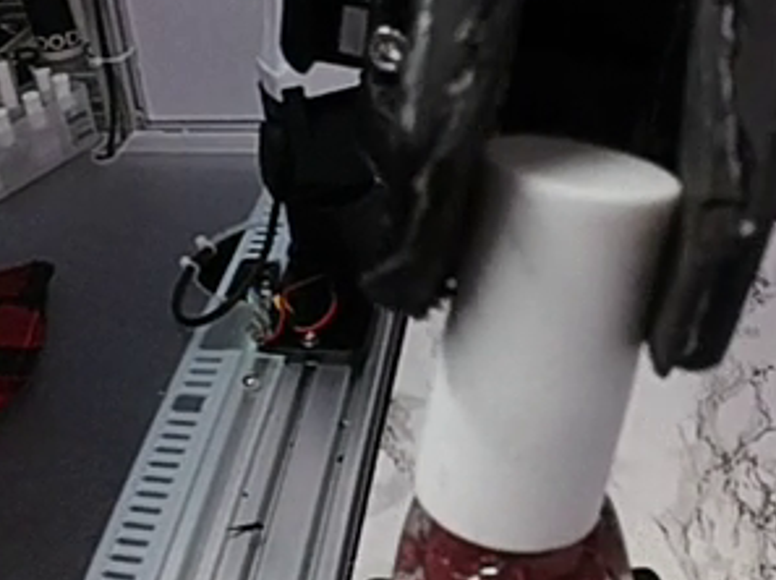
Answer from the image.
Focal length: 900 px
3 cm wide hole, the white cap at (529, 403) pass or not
Yes
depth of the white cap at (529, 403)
6 cm
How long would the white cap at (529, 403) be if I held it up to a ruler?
3 cm
